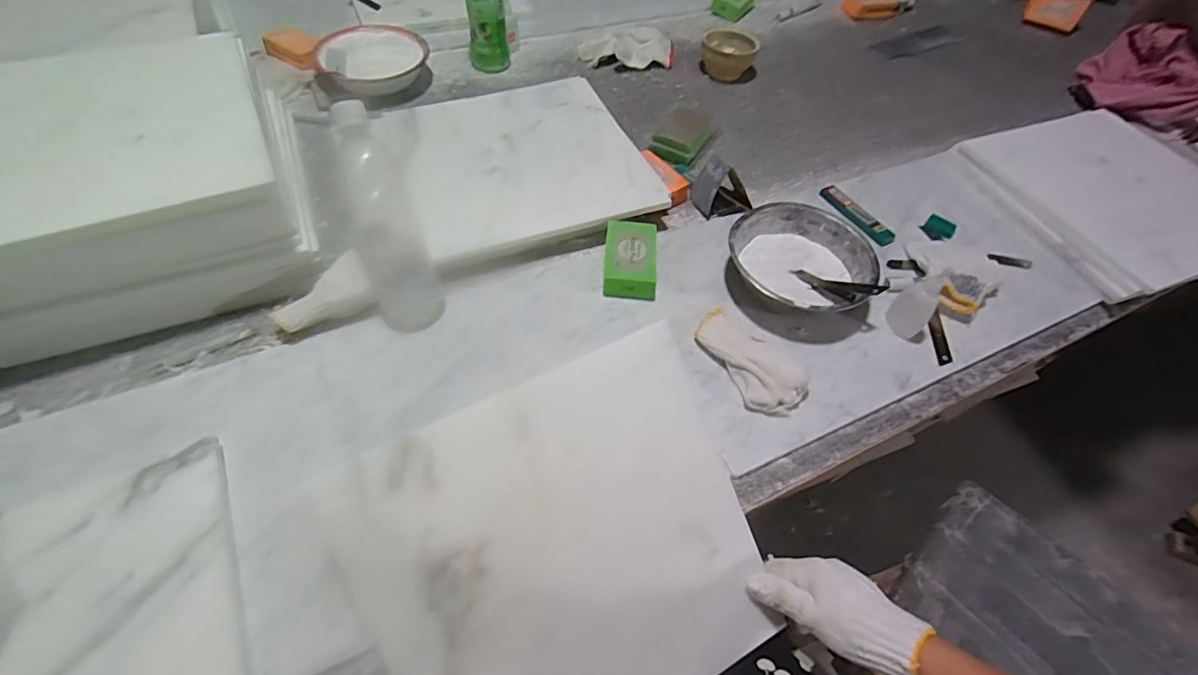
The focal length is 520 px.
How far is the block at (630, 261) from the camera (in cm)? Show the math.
Edges: (630, 221), (630, 299)
Physical size ≈ 9.0 cm
Apparent size = 299 − 221 = 78 px
Depth = focal length × physical size / apparent size = 520 × 9.0 / 78 = 60.0 cm
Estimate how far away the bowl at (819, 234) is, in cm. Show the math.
Edges: (727, 236), (881, 279)
Physical size ≈ 18.3 cm
Apparent size = √((881 − 727)² + (279 − 236)²) = 160 px
Depth = focal length × physical size / apparent size = 520 × 18.3 / 160 = 59.5 cm
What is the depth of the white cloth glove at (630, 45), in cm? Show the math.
Edges: (576, 51), (672, 46)
Physical size ≈ 16.7 cm
Apparent size = √((672 − 576)² + (51 − 46)²) = 96 px
Depth = focal length × physical size / apparent size = 520 × 16.7 / 96 = 90.5 cm
